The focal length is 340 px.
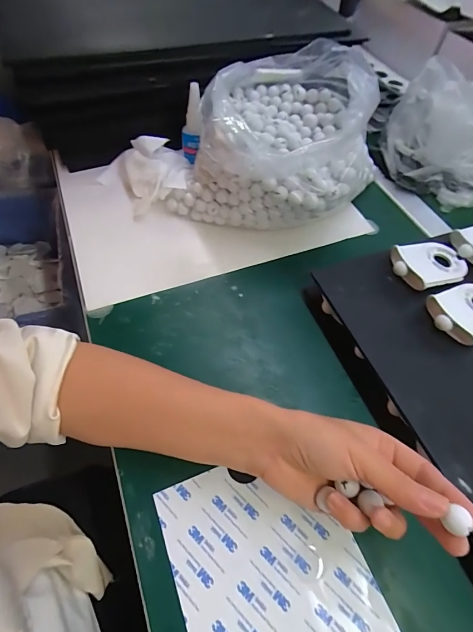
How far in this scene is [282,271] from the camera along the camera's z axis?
0.422 metres

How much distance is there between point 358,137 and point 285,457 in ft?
1.100

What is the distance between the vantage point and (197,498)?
0.906ft

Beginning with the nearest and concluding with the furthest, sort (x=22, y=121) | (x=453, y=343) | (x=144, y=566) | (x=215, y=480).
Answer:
(x=144, y=566), (x=215, y=480), (x=453, y=343), (x=22, y=121)

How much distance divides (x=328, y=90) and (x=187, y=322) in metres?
0.376

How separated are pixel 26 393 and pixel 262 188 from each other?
301 mm

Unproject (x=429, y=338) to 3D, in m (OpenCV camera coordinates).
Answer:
(0.192, 0.022, 0.338)

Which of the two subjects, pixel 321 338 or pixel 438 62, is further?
pixel 438 62

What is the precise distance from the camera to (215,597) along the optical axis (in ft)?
0.794

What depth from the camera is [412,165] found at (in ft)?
1.706

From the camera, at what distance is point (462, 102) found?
1.440 feet

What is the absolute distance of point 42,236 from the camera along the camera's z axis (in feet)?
2.999

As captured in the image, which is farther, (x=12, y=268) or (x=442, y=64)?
(x=12, y=268)

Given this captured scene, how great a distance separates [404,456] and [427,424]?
67mm

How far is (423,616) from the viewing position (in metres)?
0.246

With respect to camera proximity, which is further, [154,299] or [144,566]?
[154,299]

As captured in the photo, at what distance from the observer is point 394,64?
785 millimetres

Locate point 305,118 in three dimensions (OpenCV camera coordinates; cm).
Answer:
(9.3, -26.4, 45.4)

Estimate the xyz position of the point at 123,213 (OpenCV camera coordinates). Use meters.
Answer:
(-0.164, -0.149, 0.490)

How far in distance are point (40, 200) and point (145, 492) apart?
813 millimetres

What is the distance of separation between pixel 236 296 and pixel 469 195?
40.2 centimetres

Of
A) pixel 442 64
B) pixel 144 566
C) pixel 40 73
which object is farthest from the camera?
pixel 442 64

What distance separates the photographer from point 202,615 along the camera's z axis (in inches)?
9.30
